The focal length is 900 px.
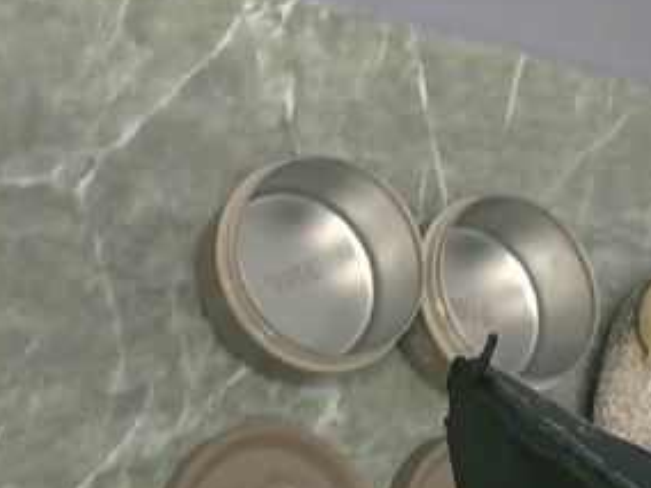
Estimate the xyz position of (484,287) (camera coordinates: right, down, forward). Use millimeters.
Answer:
(95, 27, 556)

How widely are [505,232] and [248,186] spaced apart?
0.18 metres

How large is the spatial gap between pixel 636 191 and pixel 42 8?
425mm

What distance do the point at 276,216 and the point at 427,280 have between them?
0.09 meters

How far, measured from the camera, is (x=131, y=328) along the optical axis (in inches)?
17.99

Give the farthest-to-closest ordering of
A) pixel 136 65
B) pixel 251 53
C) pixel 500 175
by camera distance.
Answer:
1. pixel 500 175
2. pixel 251 53
3. pixel 136 65

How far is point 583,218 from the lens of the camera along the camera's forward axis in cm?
63.1

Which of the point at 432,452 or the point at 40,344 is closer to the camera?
the point at 40,344

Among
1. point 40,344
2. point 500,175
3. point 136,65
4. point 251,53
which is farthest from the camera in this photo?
point 500,175

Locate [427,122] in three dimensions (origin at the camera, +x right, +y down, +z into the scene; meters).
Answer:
(0.065, -0.078, 0.593)

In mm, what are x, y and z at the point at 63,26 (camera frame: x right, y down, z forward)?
(-147, -122, 491)

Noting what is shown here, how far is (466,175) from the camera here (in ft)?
1.95

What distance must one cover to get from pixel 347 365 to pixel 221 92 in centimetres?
18.0

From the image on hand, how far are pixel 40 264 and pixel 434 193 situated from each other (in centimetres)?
25.4

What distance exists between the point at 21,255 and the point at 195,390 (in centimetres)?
11.4

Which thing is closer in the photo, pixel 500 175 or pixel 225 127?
pixel 225 127

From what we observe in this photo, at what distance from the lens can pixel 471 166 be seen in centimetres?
60.0

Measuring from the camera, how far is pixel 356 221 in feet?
1.68

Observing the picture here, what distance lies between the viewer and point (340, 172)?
492mm

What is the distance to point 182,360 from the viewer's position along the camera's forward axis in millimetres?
465

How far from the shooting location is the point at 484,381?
133 millimetres

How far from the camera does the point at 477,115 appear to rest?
0.62 metres
